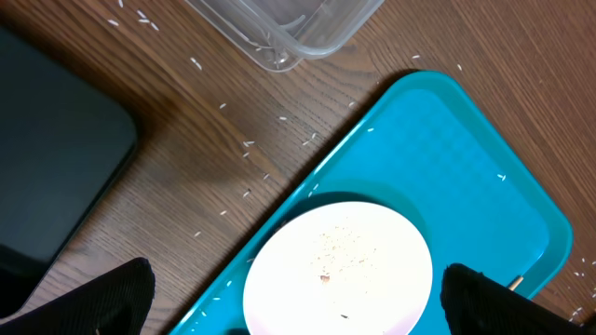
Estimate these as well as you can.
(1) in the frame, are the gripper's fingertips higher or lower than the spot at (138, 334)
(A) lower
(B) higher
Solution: B
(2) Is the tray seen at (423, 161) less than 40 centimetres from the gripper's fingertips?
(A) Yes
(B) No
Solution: A
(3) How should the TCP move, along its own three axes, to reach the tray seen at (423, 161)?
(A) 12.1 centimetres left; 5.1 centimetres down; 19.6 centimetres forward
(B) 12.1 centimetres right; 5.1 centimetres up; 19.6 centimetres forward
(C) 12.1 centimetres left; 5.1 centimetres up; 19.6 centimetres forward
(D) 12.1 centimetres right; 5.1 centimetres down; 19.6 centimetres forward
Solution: D
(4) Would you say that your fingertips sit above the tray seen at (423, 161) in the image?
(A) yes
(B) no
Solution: B
